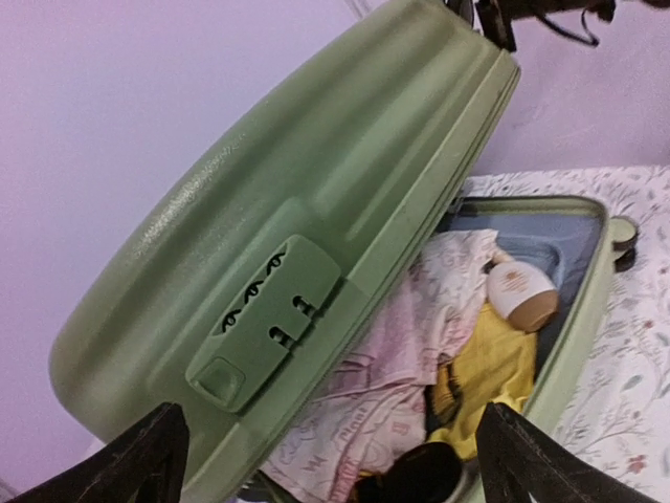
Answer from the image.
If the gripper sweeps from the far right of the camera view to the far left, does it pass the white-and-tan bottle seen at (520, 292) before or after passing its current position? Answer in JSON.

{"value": "before"}

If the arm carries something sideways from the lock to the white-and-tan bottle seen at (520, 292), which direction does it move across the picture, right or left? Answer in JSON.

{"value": "right"}

